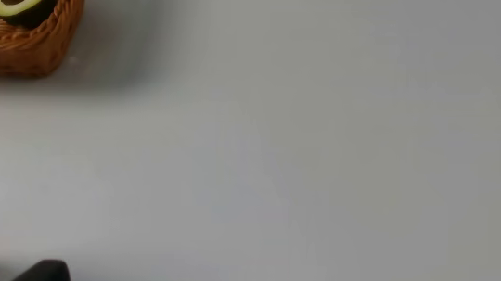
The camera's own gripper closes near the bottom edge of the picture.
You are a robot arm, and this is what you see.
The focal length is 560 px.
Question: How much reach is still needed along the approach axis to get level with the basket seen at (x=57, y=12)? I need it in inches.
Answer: approximately 15.7 in

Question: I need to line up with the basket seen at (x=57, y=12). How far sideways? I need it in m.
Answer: 0.187 m left

